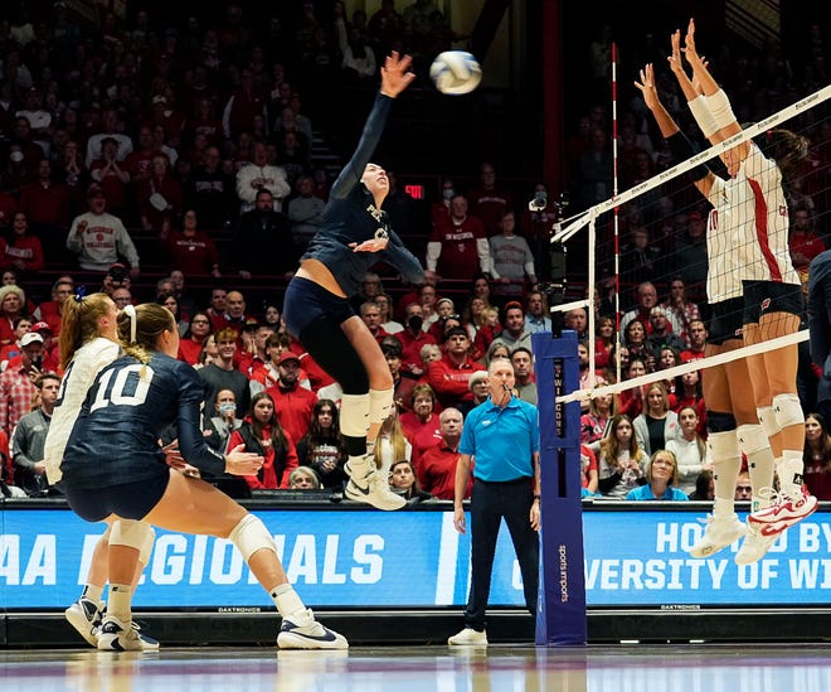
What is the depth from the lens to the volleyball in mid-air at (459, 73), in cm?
871.9
